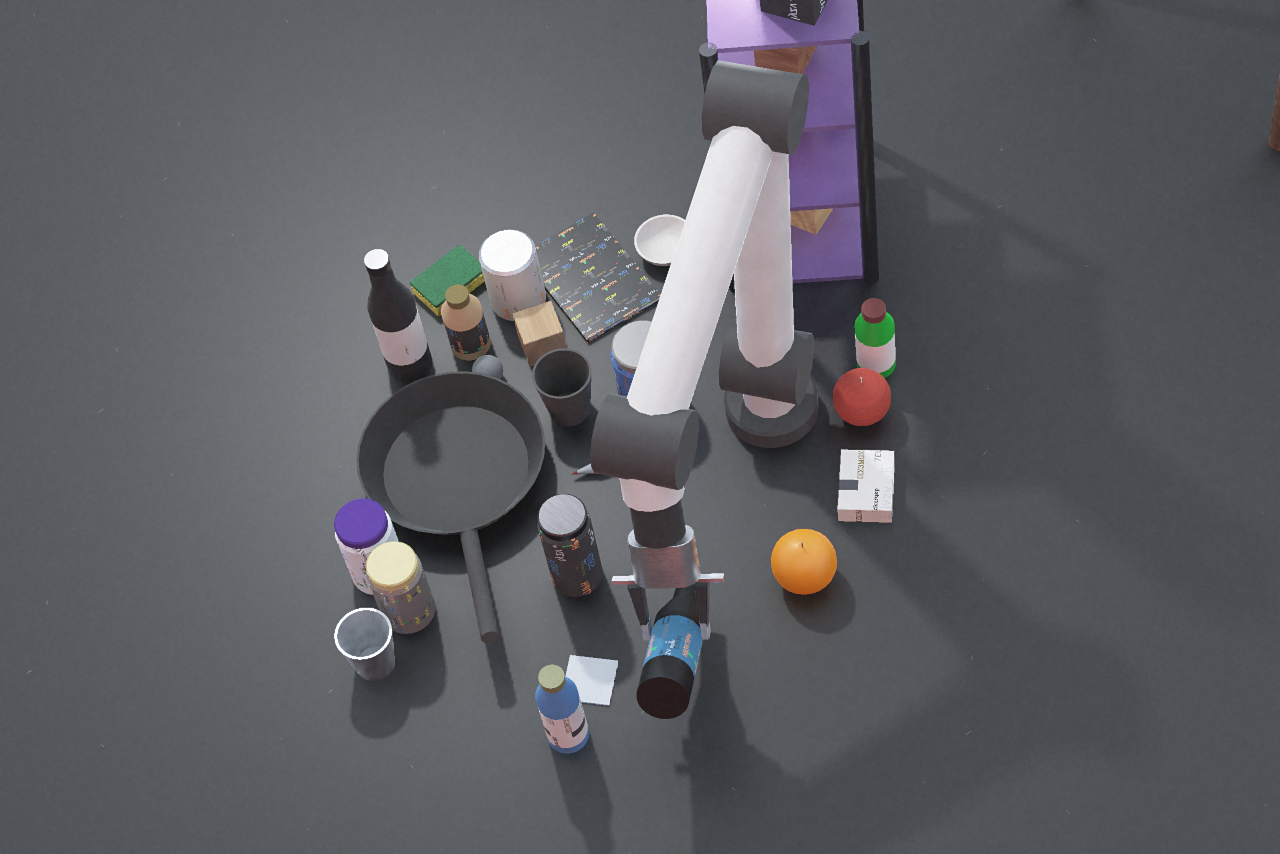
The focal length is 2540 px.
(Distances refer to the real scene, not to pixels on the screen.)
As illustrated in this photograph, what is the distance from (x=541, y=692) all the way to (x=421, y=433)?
1.614ft

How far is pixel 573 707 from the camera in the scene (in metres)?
2.91

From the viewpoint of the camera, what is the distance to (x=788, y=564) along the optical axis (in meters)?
3.02

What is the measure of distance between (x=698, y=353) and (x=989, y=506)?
1.735 ft

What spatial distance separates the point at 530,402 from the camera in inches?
126.50

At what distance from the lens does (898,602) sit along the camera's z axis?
10.028ft

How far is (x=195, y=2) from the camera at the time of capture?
12.157ft

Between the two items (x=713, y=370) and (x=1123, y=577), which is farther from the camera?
(x=713, y=370)

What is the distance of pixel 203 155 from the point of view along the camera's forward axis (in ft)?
11.64

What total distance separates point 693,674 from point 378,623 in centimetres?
42.0

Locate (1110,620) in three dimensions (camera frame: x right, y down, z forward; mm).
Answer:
(559, 230, 3014)

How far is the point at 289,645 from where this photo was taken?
311.2 cm

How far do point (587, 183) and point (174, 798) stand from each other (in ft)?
3.31

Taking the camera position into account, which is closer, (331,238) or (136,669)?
(136,669)

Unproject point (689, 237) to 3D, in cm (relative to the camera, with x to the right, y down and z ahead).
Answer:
(5.4, -20.7, 277.5)

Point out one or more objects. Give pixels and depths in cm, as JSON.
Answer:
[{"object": "cup", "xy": [564, 385], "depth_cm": 325.5}, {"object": "sponge", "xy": [446, 277], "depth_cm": 335.8}]

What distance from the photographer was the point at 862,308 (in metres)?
3.14

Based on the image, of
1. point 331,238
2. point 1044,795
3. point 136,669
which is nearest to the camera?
point 1044,795
